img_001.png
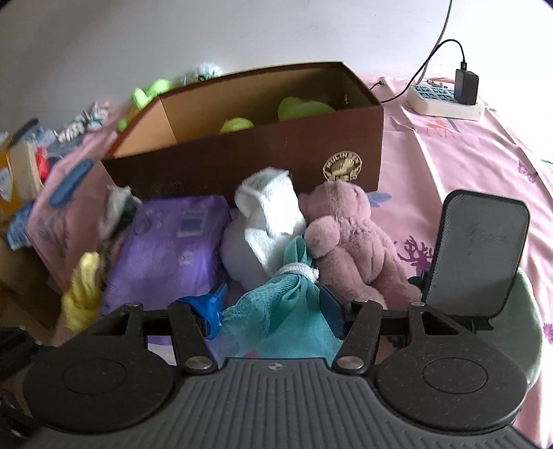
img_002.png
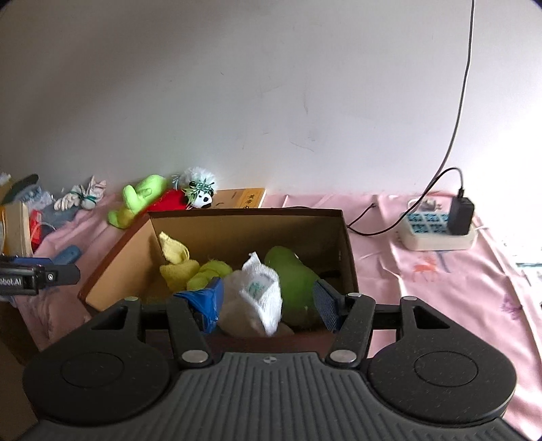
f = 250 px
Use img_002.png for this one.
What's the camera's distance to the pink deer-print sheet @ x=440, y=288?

I'd estimate 33.6 centimeters.

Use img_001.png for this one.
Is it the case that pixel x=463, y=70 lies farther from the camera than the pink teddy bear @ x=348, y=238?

Yep.

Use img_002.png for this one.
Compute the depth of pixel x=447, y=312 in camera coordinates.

29.6 centimeters or so.

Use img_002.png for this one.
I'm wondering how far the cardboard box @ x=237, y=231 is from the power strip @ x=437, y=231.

It comes to 37.3 centimeters.

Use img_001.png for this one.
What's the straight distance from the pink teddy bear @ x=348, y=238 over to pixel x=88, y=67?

Approximately 93.5 centimeters.

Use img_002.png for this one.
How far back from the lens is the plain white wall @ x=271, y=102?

The camera is 54.9 centimeters from the plain white wall @ x=271, y=102.

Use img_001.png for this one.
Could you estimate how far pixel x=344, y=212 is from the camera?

About 22.5 centimeters from the camera.

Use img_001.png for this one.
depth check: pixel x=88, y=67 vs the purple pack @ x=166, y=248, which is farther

Looks like pixel x=88, y=67.

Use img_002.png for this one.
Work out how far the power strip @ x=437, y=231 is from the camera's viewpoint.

About 41.2 centimeters.

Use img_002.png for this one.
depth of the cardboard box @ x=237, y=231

40.2 centimeters.

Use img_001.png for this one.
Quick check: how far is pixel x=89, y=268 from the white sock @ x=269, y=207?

20.9 centimeters or so.

